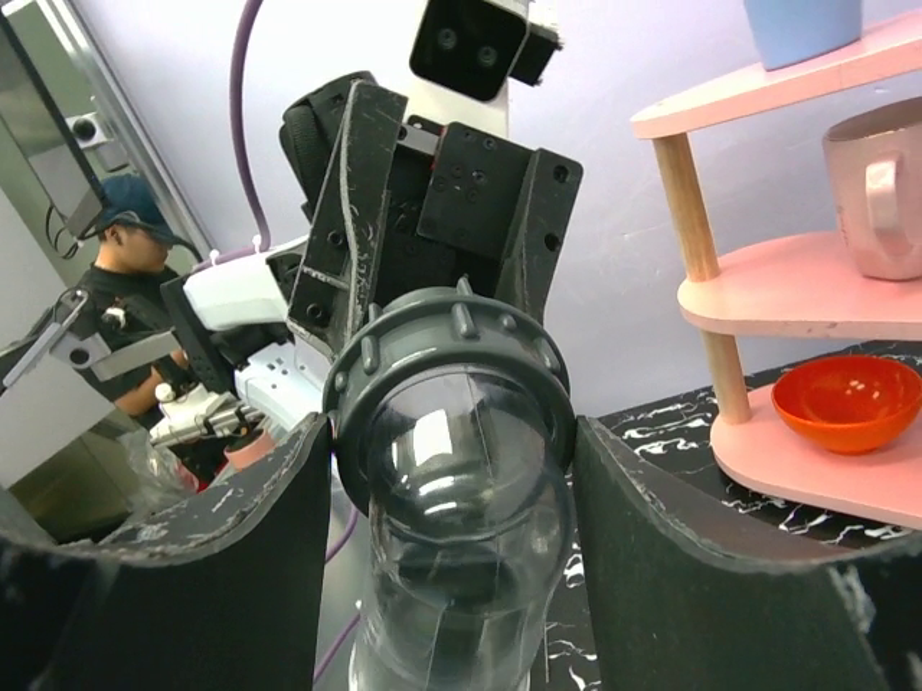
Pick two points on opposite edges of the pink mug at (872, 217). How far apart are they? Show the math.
Real size ≈ 11.5 cm
Edge pixels: (872, 111), (872, 277)
Size in the image = 277 - 111 = 166 px
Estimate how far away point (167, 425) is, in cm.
134.4
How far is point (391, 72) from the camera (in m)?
0.65
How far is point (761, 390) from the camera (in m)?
0.63
